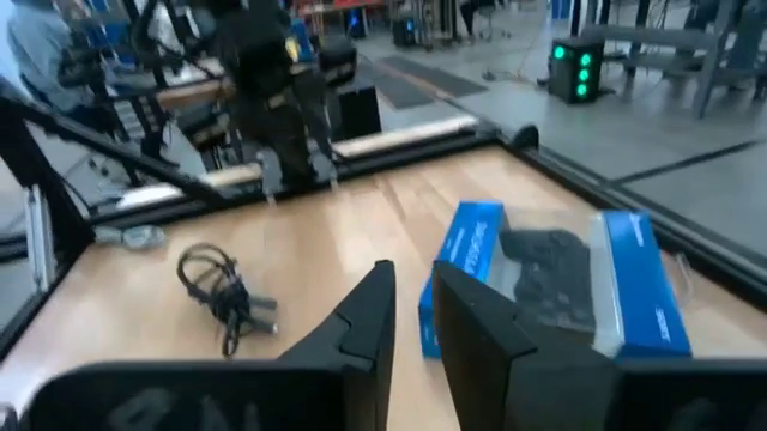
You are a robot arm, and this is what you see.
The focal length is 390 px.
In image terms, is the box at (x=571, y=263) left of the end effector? No.
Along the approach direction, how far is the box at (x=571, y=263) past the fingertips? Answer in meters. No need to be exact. Around 0.22 m forward.
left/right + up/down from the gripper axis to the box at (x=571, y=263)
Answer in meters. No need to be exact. It's 0.16 m right and 0.11 m down.
